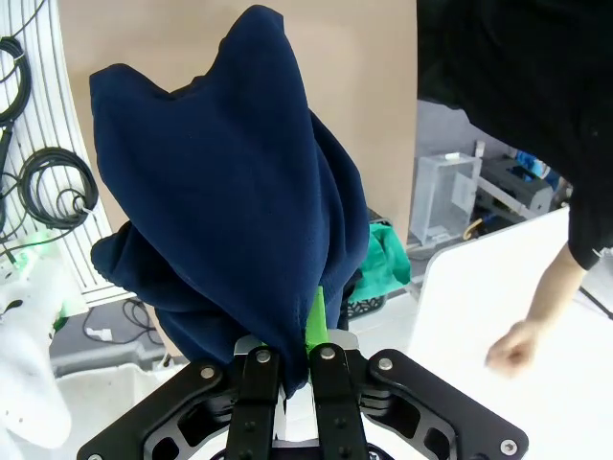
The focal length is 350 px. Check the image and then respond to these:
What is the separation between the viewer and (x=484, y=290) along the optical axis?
109.7 cm

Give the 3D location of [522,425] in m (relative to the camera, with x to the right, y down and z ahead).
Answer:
(1.104, 0.949, 1.361)

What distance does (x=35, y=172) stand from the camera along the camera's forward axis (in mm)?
540

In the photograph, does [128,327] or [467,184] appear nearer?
[128,327]

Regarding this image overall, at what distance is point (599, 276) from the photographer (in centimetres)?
222.9

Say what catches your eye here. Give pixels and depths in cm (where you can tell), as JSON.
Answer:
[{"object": "tan table", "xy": [374, 86], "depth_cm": 57.9}, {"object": "green cloth", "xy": [388, 260], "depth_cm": 60.8}, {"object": "navy blue garment", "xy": [231, 212]}]

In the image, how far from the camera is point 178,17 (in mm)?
411

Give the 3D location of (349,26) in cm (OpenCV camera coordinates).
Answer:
(7.1, -35.6, 50.6)

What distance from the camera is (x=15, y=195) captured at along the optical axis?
1.776 ft

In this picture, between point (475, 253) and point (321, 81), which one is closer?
point (321, 81)

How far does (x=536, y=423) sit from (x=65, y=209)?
2.110 metres

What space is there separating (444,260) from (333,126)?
529 millimetres

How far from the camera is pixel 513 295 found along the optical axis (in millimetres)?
1225

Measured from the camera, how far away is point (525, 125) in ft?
1.844

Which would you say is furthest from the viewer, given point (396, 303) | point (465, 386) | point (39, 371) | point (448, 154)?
point (396, 303)

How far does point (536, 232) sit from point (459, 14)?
846 mm

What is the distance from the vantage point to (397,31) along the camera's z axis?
536 millimetres

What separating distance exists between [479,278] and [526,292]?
0.445 m
